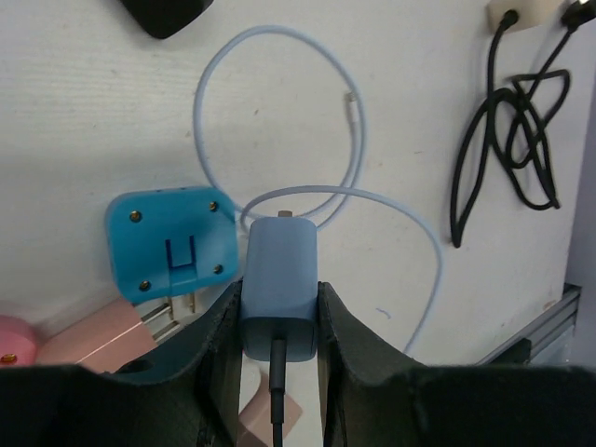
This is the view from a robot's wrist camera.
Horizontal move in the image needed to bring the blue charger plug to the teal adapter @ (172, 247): left.
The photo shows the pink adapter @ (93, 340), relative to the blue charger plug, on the left.
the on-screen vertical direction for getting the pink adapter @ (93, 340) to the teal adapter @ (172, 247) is up
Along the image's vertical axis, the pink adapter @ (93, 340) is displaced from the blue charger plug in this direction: down.
